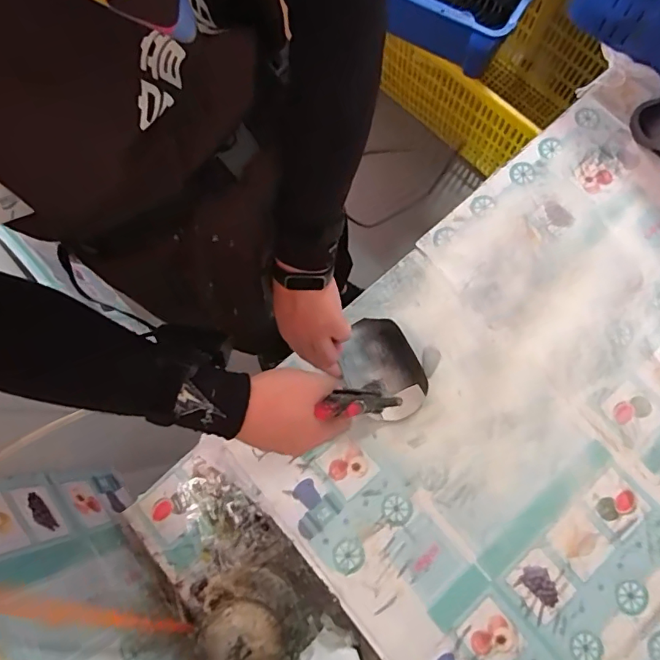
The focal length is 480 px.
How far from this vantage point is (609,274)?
69.8 cm

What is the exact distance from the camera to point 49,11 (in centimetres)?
21.7

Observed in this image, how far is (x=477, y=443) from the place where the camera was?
0.652 m

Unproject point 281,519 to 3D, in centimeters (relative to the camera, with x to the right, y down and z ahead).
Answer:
(-6.4, 24.4, 64.1)

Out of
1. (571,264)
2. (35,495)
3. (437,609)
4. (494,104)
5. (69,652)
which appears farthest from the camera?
(494,104)

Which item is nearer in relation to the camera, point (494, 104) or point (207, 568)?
point (207, 568)

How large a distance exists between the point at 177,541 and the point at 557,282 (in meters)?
0.638

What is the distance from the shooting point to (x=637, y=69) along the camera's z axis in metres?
0.763

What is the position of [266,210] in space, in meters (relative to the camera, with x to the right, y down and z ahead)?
(-0.063, -0.119, 0.463)

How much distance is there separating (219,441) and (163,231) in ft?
1.065

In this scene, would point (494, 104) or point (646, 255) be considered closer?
point (646, 255)

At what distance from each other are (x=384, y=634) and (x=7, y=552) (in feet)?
1.411

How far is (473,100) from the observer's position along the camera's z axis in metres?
1.280

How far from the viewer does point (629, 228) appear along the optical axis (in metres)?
0.712

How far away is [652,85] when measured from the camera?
755 millimetres

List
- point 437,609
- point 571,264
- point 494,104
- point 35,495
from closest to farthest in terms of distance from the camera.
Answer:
point 35,495 < point 437,609 < point 571,264 < point 494,104

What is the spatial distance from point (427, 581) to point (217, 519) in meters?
0.280

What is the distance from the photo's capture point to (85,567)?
1.800ft

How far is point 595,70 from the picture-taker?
141.5 cm

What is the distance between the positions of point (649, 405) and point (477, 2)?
97.2 centimetres

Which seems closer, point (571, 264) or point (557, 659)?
point (557, 659)

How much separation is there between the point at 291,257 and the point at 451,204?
1.145 metres

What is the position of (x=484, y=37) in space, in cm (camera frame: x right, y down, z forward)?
(35.9, -68.4, 106.6)
